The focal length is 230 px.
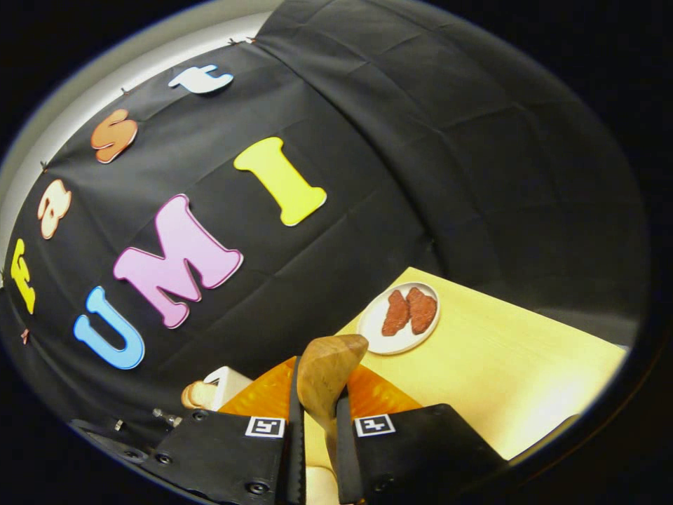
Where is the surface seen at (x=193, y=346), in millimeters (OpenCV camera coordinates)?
(-441, 337, 541)

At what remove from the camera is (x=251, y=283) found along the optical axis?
2.016 feet

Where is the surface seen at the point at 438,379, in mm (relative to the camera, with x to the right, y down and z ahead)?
(181, 243, 298)

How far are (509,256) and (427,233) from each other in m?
0.364

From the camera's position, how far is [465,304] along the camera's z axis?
0.402 m

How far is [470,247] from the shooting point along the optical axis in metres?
0.768

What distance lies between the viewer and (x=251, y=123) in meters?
0.602

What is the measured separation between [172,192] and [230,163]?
206mm

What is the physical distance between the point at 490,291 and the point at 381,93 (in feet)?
3.217

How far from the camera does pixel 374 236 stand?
0.772 meters

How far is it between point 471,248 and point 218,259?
2.912ft

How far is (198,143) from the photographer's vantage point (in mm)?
538

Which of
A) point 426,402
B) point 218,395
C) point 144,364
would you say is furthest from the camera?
point 144,364

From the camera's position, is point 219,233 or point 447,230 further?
point 447,230

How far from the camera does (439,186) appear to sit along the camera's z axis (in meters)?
0.705

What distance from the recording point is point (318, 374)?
84 mm

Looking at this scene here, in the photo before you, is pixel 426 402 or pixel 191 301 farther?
pixel 191 301

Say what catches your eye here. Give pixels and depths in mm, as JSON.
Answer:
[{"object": "spoon", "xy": [325, 372], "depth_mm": 85}, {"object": "holder", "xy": [219, 384], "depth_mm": 387}]
